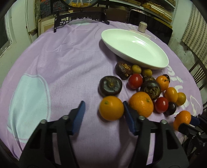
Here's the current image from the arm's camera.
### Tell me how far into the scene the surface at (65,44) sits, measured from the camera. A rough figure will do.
Estimated at 0.23 metres.

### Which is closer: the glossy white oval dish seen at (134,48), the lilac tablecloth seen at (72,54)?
The lilac tablecloth is nearer the lens.

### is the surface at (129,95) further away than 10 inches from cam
no

